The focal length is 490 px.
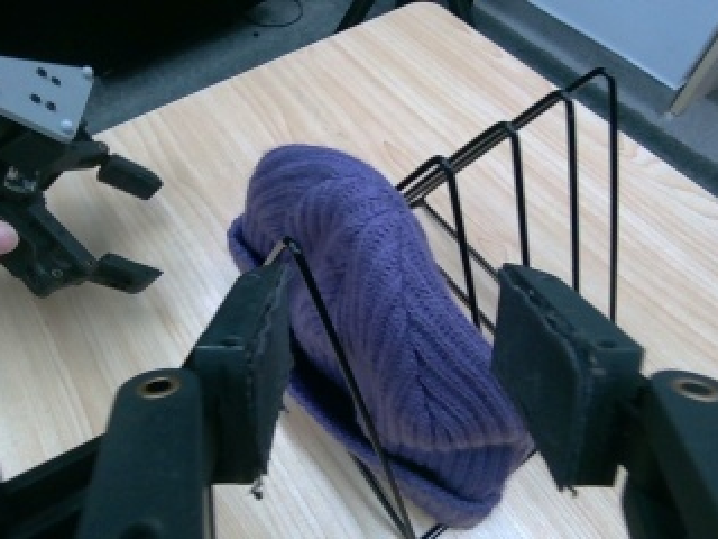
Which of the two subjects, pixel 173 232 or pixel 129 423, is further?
pixel 173 232

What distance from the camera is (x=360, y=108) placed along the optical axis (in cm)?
45.2

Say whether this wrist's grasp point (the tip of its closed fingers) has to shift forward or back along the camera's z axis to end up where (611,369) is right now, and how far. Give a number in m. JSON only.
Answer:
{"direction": "back", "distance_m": 0.041}

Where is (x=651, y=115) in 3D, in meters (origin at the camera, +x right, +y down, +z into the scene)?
(0.789, -0.414, 1.316)

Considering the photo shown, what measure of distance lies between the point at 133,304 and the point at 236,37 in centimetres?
147.3

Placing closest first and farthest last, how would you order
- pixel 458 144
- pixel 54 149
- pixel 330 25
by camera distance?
pixel 54 149, pixel 458 144, pixel 330 25

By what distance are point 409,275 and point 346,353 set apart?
0.056m

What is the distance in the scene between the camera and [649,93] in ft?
4.344

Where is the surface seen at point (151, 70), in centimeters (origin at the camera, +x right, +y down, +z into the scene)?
(-63.7, -61.0, 147.9)

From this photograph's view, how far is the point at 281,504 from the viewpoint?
0.275 metres

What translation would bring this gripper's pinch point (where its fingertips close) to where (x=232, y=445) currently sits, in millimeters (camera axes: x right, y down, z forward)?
(-27, 21, -37)

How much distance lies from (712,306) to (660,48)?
120.3 cm

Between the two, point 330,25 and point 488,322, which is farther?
point 330,25

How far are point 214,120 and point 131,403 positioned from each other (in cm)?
42.3

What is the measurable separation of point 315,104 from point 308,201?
0.315 metres

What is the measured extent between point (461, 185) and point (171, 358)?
0.844ft

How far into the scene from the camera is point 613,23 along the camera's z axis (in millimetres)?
1319

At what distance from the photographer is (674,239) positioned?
1.232 ft

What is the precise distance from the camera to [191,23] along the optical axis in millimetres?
1471

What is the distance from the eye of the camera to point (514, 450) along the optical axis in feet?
0.645

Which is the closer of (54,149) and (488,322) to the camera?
(54,149)

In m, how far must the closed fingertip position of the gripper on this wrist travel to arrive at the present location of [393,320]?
0.032

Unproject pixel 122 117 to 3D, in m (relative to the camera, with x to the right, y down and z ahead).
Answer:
(-0.672, -0.430, 1.367)

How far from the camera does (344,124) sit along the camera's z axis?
442 mm

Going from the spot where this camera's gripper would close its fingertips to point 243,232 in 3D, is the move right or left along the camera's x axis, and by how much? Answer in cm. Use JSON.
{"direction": "left", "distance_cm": 7.4}

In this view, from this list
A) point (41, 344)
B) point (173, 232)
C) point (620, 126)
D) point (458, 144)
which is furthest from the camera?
point (620, 126)

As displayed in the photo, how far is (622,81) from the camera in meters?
1.371
